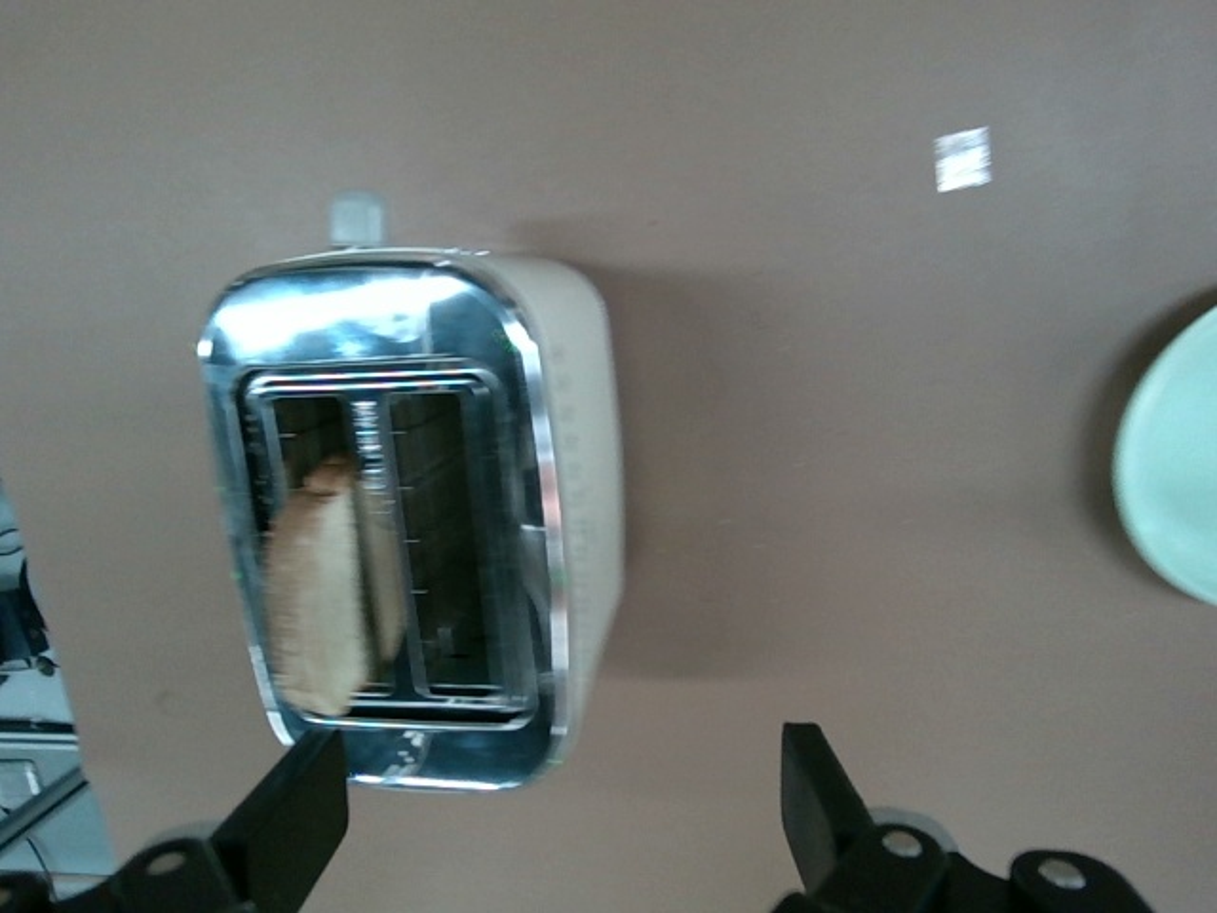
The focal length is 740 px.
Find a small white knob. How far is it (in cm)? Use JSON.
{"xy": [358, 217], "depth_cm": 46.6}
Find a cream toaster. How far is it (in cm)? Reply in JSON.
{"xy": [580, 478], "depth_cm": 34.5}
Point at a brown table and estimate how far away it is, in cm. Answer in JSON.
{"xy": [856, 381], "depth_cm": 45.0}
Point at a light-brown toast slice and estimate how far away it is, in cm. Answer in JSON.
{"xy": [320, 600], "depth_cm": 28.8}
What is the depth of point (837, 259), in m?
0.434
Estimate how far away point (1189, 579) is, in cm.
43.4
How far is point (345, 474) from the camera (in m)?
0.311
